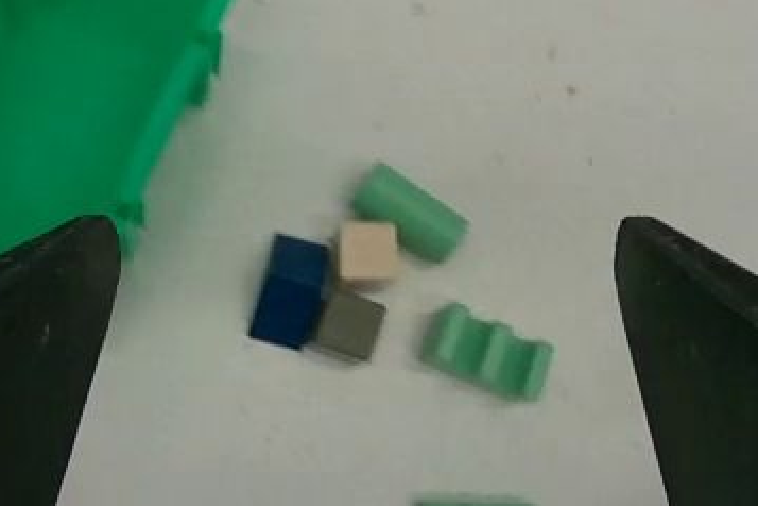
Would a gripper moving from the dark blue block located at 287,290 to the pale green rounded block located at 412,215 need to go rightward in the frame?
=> yes
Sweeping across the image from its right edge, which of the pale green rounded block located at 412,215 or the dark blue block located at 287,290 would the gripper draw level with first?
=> the pale green rounded block
